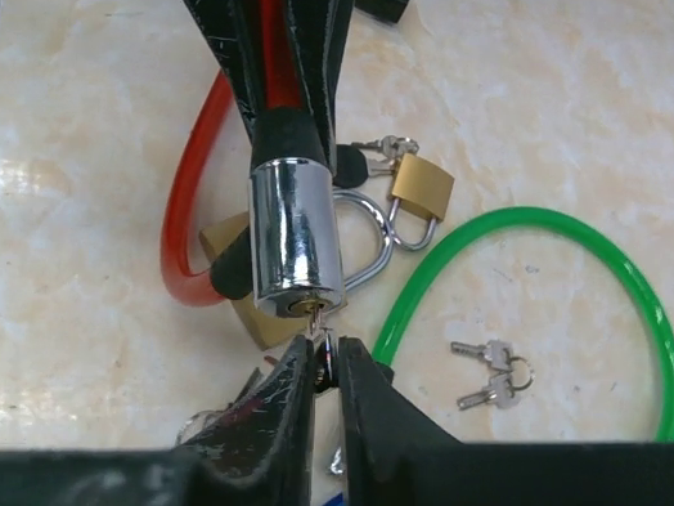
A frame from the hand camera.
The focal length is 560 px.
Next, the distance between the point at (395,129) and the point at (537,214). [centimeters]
About 10.7 centimeters.
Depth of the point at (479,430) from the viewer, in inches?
The depth is 12.0 inches.
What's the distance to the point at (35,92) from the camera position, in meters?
Close to 0.280 meters.
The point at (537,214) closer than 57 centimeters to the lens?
yes
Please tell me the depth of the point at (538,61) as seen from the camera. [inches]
Its depth is about 16.9 inches.
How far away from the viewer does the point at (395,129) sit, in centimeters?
Depth: 35.5 centimeters.
